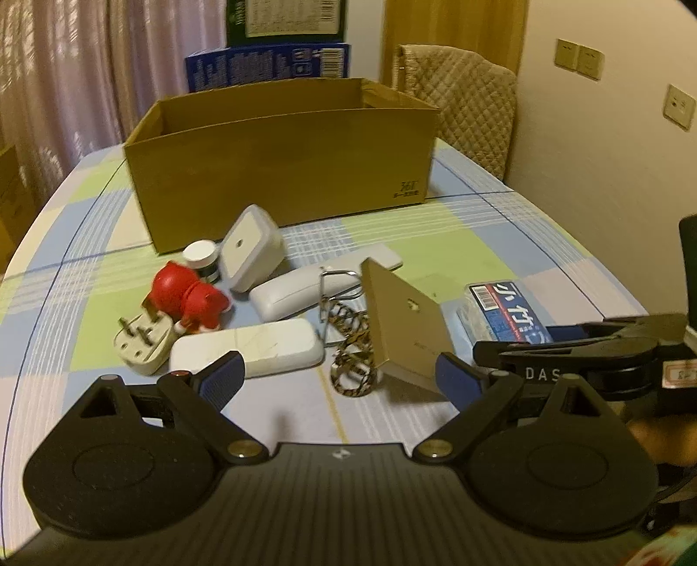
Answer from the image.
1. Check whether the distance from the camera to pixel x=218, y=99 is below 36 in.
Yep.
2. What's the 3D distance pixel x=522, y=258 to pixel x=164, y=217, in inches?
15.3
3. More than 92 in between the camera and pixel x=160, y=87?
Nope.
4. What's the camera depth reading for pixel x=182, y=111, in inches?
15.4
